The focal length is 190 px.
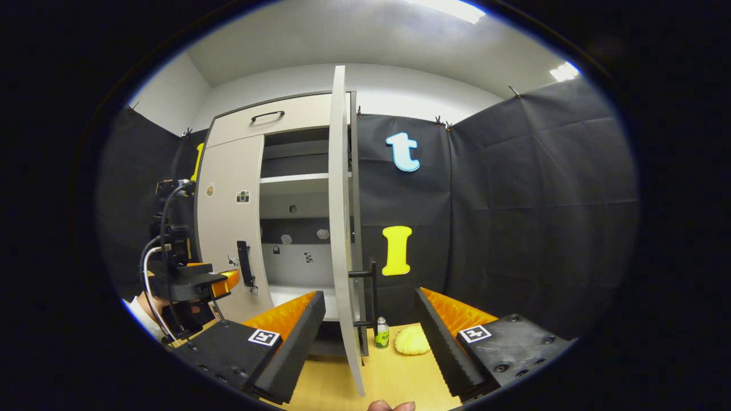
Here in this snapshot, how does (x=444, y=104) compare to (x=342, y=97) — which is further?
(x=444, y=104)

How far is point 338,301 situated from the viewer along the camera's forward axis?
0.185 metres

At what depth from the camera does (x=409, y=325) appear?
2.409 ft

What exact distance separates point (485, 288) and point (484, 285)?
17mm

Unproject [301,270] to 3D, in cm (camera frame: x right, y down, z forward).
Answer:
(-26.2, 27.4, 66.4)

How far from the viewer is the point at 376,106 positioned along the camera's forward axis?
0.928 meters

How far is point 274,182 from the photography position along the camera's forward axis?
42.5 cm

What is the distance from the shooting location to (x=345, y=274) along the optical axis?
0.185m

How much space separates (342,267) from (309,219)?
0.530 metres

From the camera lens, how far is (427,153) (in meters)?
0.893

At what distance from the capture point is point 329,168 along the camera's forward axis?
186 millimetres

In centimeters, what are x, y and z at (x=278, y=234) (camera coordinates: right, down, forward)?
(-34.9, 11.2, 65.9)

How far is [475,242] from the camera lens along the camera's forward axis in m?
0.749

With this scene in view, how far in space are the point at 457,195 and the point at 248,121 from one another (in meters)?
0.968

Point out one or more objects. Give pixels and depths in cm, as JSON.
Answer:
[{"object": "small green bottle", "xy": [381, 333], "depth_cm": 56.1}]

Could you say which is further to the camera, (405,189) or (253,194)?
(405,189)

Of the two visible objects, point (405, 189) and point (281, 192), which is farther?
point (405, 189)

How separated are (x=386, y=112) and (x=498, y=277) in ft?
3.732
